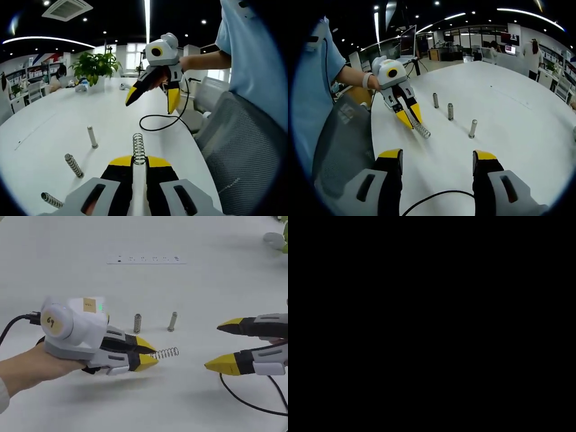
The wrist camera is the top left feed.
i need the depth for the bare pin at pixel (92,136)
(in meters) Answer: Estimated at 0.186 meters.
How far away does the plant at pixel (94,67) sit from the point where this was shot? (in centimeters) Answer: I'd say 57.6 centimeters.
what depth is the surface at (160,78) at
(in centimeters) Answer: Maybe 26.2 centimeters.
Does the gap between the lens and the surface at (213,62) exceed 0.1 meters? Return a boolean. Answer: true
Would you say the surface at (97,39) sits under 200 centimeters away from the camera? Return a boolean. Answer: false
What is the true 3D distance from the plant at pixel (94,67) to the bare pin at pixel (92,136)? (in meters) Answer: Best guess: 0.577 meters.
